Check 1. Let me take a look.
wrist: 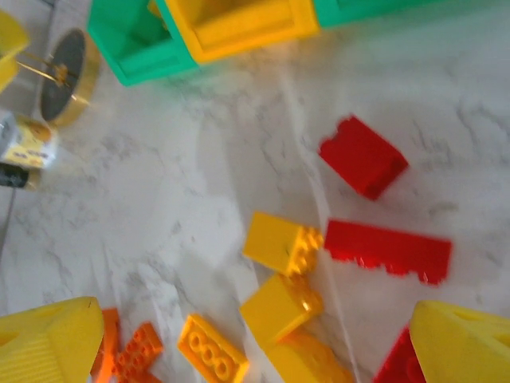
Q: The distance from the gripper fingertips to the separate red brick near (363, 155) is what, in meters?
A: ~0.120 m
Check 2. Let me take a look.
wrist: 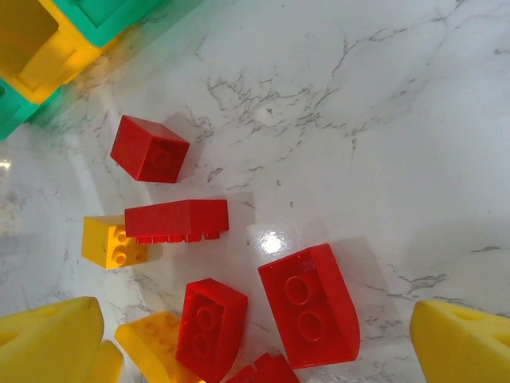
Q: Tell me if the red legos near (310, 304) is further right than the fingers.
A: yep
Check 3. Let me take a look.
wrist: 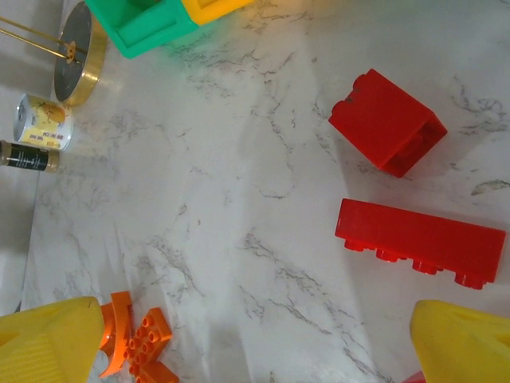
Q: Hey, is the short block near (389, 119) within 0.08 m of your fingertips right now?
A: nope
